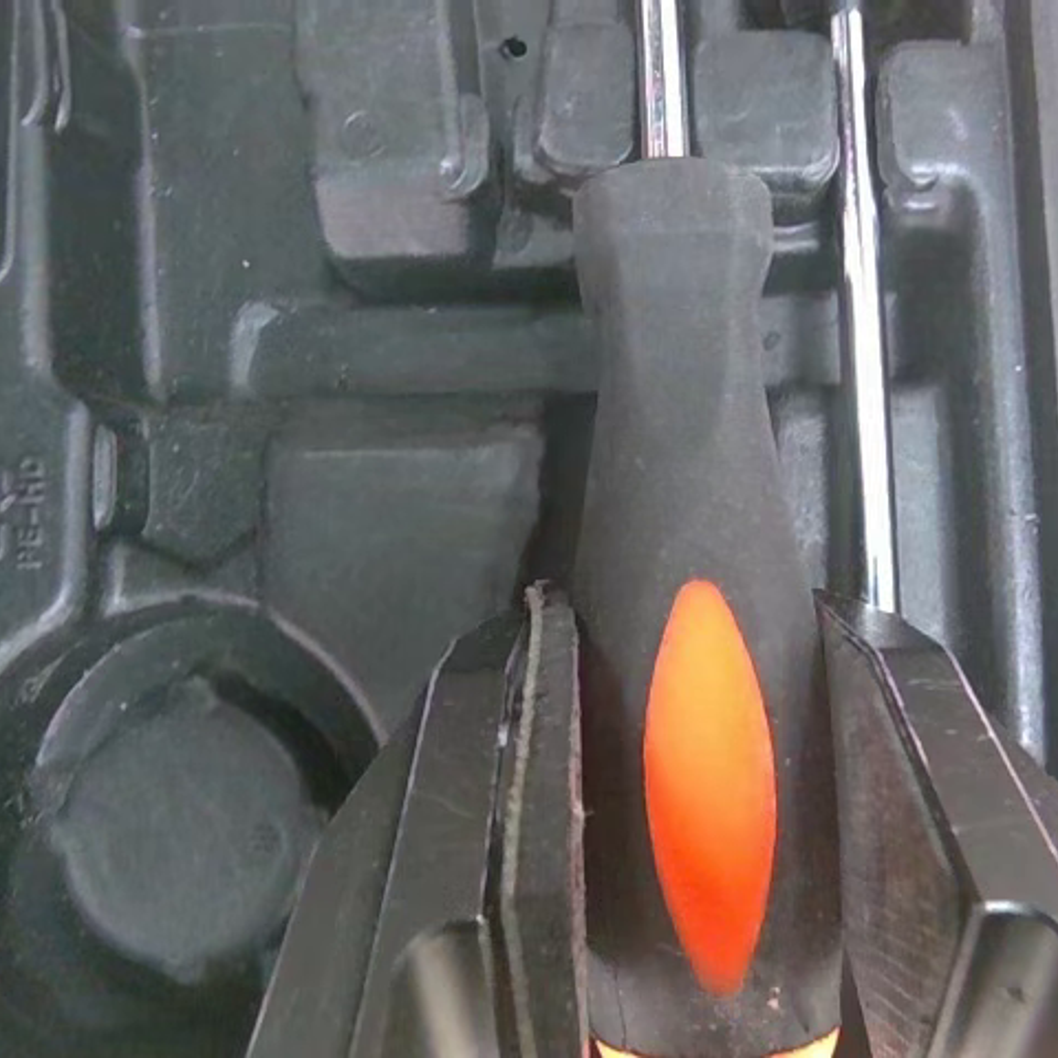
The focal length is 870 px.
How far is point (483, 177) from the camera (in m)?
0.105
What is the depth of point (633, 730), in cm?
7.9
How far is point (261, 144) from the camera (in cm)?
12.3
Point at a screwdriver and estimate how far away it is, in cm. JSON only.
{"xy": [704, 726], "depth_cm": 7.8}
